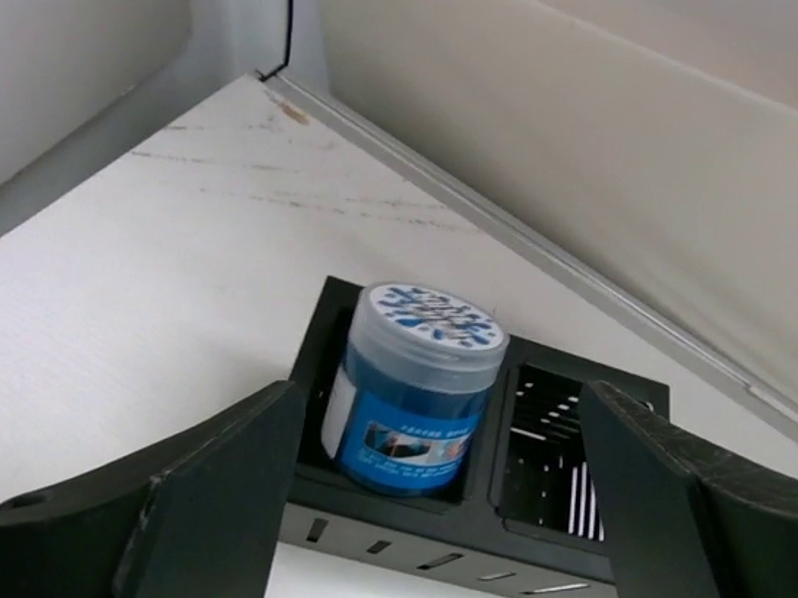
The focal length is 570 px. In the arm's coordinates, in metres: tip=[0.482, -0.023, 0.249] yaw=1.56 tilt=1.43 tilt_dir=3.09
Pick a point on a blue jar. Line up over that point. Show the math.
Blue jar: pixel (417, 388)
Spot straight below the gripper: (371, 491)
Gap right in the image ≈ 0.008 m
Gap up in the image ≈ 0.029 m
Image right, in the arm's axes = (cos(yaw), sin(yaw)) = (cos(1.56), sin(1.56)) = (0.011, 1.000)
Image up, in the arm's axes = (-sin(yaw), cos(yaw)) = (-1.000, 0.011)
Move = gap right × image right + gap up × image up = 0.008 × (0.011, 1.000) + 0.029 × (-1.000, 0.011) = (-0.029, 0.008) m
Target = tip + move = (0.482, -0.023) + (-0.029, 0.008) = (0.453, -0.015) m
Length of the move = √((-0.029)² + 0.008²) = 0.030 m
Lined up already (within 0.02 m)? 0.030 ≥ 0.02, so no
